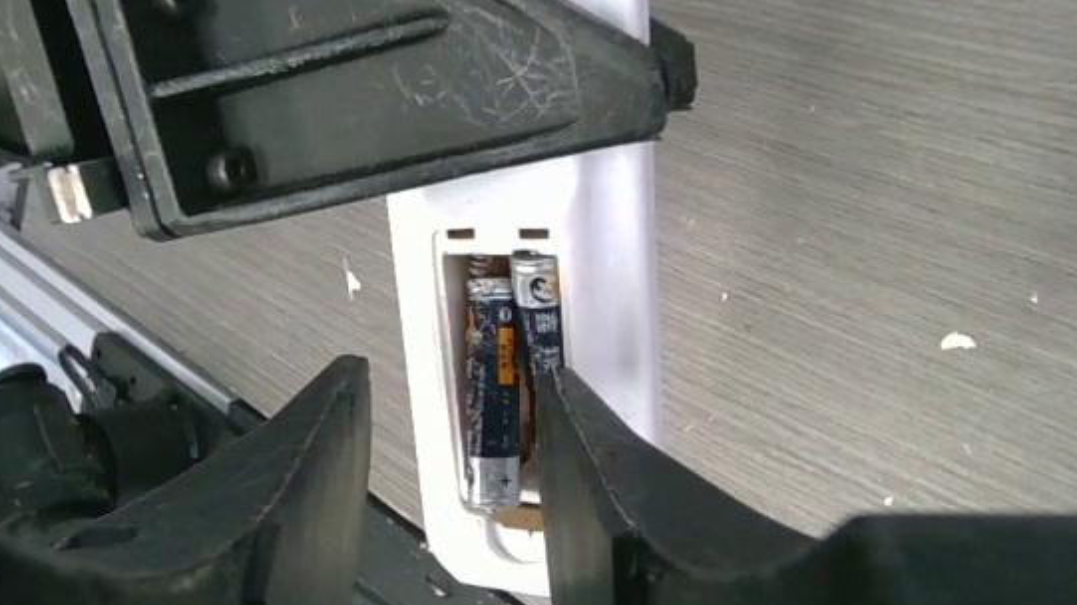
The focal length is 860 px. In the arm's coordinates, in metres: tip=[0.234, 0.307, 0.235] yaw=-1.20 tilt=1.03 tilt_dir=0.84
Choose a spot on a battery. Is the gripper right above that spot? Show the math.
Battery: at (490, 337)
Where the gripper would land: (478, 378)
Offset right in the image ≈ 0.003 m
Offset up in the image ≈ 0.007 m
Image right, in the arm's axes = (cos(yaw), sin(yaw)) = (cos(-1.20), sin(-1.20)) = (0.362, -0.932)
Image up, in the arm's axes = (-sin(yaw), cos(yaw)) = (0.932, 0.362)
Move = offset right · image right + offset up · image up = 0.003 · (0.362, -0.932) + 0.007 · (0.932, 0.362) = (0.008, 0.000) m
Goal = tip + move = (0.234, 0.307) + (0.008, 0.000) = (0.242, 0.307) m
Length of the move = √(0.008² + 0.000²) = 0.008 m
Lined up (within 0.02 m)? 0.008 < 0.02, so yes
